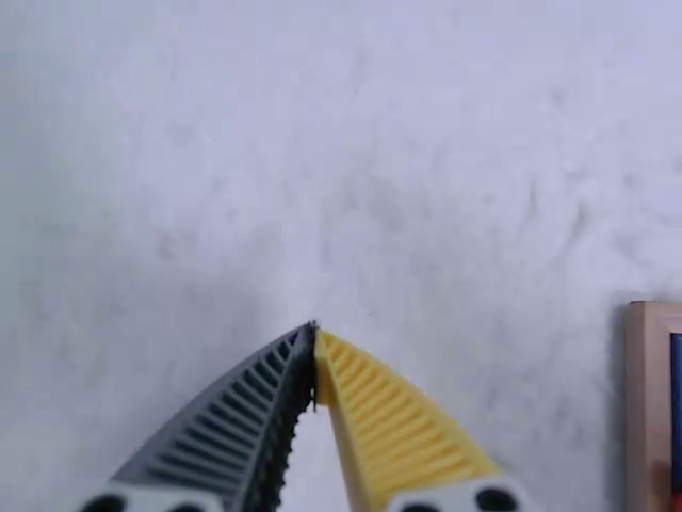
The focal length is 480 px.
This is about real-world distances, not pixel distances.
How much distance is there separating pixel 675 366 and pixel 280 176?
0.456ft

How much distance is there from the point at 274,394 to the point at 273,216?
7.1 centimetres

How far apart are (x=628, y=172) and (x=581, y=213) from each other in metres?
0.02

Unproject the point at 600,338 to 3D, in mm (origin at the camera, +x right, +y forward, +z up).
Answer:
(85, 159, -27)

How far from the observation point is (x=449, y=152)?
164 mm

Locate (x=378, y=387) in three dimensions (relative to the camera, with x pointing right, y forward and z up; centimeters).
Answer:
(0.8, 10.4, -2.8)

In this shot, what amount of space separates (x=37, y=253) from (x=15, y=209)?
0.052 ft

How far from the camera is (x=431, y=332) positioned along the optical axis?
6.08 inches

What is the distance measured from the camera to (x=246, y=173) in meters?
0.16

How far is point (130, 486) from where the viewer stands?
0.07 meters

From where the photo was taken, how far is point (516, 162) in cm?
16.6

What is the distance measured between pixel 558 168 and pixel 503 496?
12.4cm

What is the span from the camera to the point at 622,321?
6.30 inches

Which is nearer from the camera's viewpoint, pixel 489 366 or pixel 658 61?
pixel 489 366

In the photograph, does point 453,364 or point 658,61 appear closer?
point 453,364

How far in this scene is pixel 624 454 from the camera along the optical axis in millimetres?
153

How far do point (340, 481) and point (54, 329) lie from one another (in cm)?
9.8

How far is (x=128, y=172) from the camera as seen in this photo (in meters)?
0.15

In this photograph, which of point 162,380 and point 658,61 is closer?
point 162,380

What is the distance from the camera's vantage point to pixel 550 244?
0.532 feet

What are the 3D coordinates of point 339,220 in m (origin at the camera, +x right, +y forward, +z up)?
(-0.001, 0.158, 0.012)
